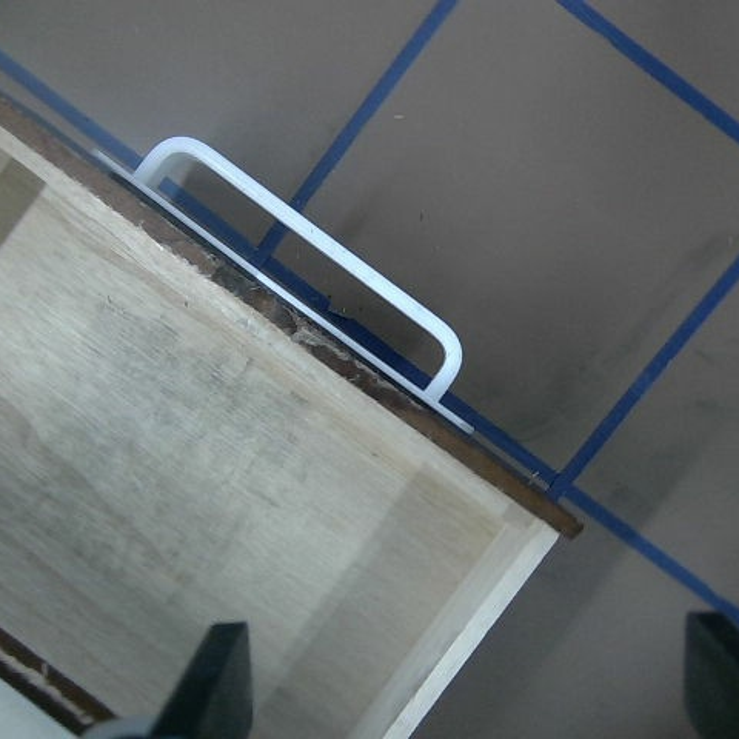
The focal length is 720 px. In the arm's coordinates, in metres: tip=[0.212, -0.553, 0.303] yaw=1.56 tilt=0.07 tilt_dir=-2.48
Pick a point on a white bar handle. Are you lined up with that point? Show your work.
White bar handle: at (168, 153)
Spot straight below the gripper: (456, 485)
Error right in the image ~ -0.121 m
Error up in the image ~ 0.148 m
Image right, in the arm's axes = (cos(yaw), sin(yaw)) = (cos(1.56), sin(1.56)) = (0.011, 1.000)
Image up, in the arm's axes = (-sin(yaw), cos(yaw)) = (-1.000, 0.011)
Move = error right * image right + error up * image up = -0.121 * (0.011, 1.000) + 0.148 * (-1.000, 0.011) = (-0.149, -0.119) m
Goal = tip + move = (0.212, -0.553) + (-0.149, -0.119) = (0.063, -0.672) m
Distance to move = sqrt((-0.149)**2 + (-0.119)**2) = 0.191 m
Lined up (within 0.02 m)? 0.191 >= 0.02, so no
